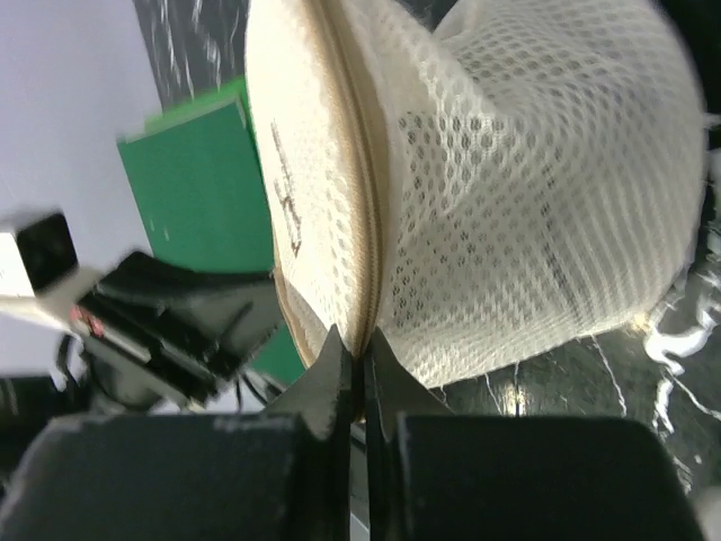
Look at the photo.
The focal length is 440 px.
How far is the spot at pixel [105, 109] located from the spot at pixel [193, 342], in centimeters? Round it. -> 54 centimeters.
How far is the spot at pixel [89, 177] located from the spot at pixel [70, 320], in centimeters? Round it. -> 49 centimeters.
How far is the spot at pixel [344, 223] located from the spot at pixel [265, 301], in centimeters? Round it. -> 16 centimeters.
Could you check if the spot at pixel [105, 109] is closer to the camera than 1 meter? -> Yes.
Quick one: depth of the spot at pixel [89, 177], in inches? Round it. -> 25 inches.
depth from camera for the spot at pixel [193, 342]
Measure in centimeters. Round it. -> 25 centimeters.
